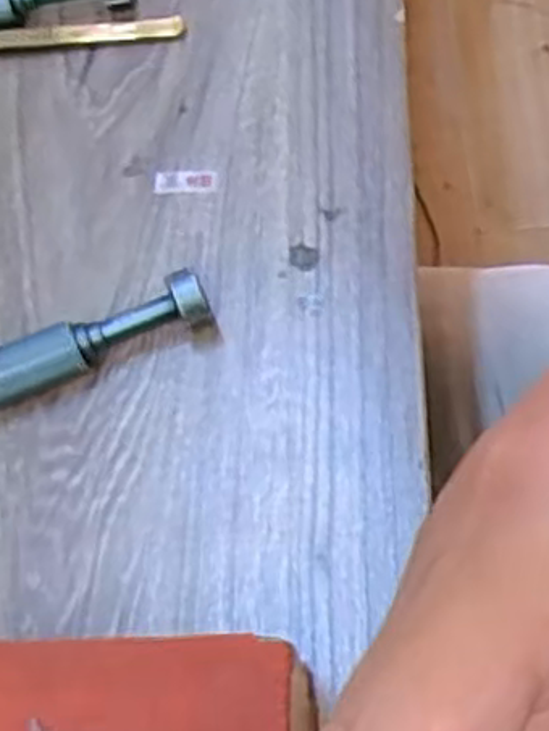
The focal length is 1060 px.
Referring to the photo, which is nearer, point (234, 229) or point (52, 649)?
point (52, 649)

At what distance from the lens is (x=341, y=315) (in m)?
0.319

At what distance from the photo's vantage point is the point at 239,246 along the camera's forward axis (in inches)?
13.16

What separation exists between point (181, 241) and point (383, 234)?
6.3 centimetres

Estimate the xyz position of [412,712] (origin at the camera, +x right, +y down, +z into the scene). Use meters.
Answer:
(0.020, 0.050, 0.150)

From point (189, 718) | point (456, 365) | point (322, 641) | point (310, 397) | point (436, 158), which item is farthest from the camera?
point (436, 158)

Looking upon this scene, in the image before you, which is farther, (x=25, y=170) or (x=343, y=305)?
(x=25, y=170)

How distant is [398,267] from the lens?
1.063ft

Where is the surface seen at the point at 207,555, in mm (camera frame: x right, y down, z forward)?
(-17, 52, 294)

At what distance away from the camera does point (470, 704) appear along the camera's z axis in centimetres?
14.9

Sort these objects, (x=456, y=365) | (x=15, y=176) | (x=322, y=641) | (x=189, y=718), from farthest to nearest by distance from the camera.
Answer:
(x=456, y=365)
(x=15, y=176)
(x=322, y=641)
(x=189, y=718)

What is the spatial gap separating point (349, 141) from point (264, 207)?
0.118ft

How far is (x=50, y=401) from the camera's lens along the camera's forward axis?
0.321m

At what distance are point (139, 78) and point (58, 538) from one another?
0.159 m

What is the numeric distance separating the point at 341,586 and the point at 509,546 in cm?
13.8

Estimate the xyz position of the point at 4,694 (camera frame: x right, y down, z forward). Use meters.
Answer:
(-0.059, 0.074, 0.247)

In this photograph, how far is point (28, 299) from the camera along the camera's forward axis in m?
0.336

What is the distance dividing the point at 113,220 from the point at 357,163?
79 millimetres

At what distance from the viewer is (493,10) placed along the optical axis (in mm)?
1336

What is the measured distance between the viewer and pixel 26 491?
0.310m

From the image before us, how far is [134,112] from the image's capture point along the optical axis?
36.1 centimetres

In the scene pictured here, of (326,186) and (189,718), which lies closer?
(189,718)
